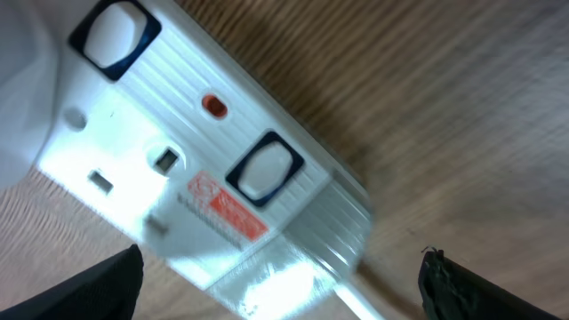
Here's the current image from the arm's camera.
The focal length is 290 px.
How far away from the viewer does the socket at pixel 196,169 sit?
It's roughly 8.6 centimeters from the lens.
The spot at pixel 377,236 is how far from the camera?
Close to 11.7 centimeters.
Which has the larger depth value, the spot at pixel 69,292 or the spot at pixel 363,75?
The spot at pixel 363,75 is the more distant one.
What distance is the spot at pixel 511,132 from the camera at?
Close to 9.4 centimeters.
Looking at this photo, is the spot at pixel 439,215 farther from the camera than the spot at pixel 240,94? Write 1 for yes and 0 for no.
1
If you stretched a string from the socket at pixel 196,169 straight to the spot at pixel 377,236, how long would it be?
The distance is about 7.7 centimeters.
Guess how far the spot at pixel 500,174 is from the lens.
10.1 centimeters from the camera.
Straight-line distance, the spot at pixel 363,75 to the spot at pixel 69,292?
Close to 9.8 centimeters.
